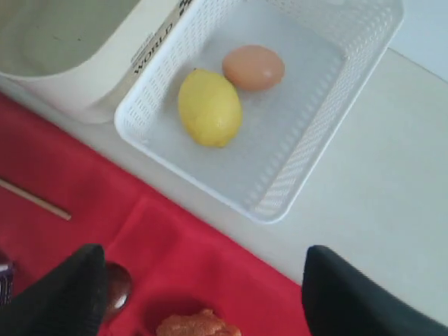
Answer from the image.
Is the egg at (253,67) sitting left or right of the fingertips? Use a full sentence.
The egg at (253,67) is positioned to the gripper's right.
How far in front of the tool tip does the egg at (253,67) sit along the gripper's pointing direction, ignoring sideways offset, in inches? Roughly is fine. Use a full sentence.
In the pointing direction, the distance still to close between the jaws and the egg at (253,67) is 10in.
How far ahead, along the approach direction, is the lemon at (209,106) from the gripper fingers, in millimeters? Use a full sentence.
Measured along the approach axis, the fingertips are short of the lemon at (209,106) by 211mm.
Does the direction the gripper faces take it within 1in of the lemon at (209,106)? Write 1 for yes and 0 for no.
1
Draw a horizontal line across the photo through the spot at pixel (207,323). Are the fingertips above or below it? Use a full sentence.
In the photo, the fingertips are above the spot at pixel (207,323).
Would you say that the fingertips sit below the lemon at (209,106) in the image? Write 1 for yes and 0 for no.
1.
